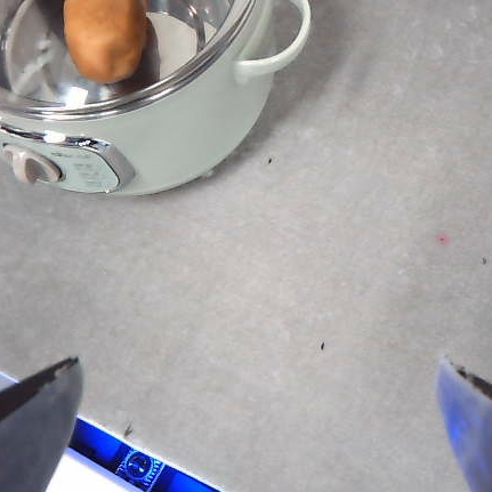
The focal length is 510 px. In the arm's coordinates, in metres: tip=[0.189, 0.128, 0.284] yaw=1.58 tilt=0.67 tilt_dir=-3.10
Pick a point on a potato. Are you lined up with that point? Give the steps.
Potato: at (105, 37)
Going straight down, the gripper lands at: (274, 410)
Gap right in the picture ≈ -0.120 m
Gap up in the picture ≈ 0.247 m
Picture right, in the arm's axes = (cos(yaw), sin(yaw)) = (cos(1.58), sin(1.58)) = (-0.009, 1.000)
Picture up, in the arm's axes = (-sin(yaw), cos(yaw)) = (-1.000, -0.009)
Move = gap right × picture right + gap up × picture up = -0.120 × (-0.009, 1.000) + 0.247 × (-1.000, -0.009) = (-0.246, -0.122) m
New position = tip + move = (0.189, 0.128) + (-0.246, -0.122) = (-0.057, 0.006) m
Distance to move = √((-0.246)² + (-0.122)²) = 0.275 m
Lined up (within 0.02 m)? 0.275 ≥ 0.02, so no
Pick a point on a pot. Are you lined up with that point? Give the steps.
Pot: at (170, 127)
Going straight down, the gripper lands at: (274, 410)
Gap right in the picture ≈ -0.070 m
Gap up in the picture ≈ 0.178 m
Picture right, in the arm's axes = (cos(yaw), sin(yaw)) = (cos(1.58), sin(1.58)) = (-0.009, 1.000)
Picture up, in the arm's axes = (-sin(yaw), cos(yaw)) = (-1.000, -0.009)
Move = gap right × picture right + gap up × picture up = -0.070 × (-0.009, 1.000) + 0.178 × (-1.000, -0.009) = (-0.177, -0.072) m
New position = tip + move = (0.189, 0.128) + (-0.177, -0.072) = (0.012, 0.056) m
Distance to move = √((-0.177)² + (-0.072)²) = 0.191 m
Lined up (within 0.02 m)? 0.191 ≥ 0.02, so no
